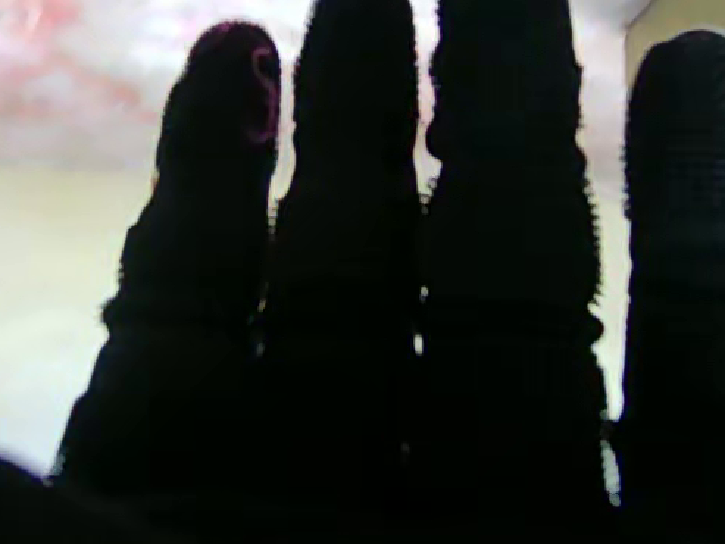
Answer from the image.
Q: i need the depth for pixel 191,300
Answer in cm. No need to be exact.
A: 11 cm.
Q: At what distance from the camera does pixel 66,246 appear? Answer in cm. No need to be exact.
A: 70 cm.
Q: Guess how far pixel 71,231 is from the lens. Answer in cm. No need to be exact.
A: 70 cm.
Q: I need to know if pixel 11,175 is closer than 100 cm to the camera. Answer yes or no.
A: Yes.
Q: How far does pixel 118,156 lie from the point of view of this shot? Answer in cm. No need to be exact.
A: 57 cm.
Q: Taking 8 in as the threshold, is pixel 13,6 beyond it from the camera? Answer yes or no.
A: Yes.
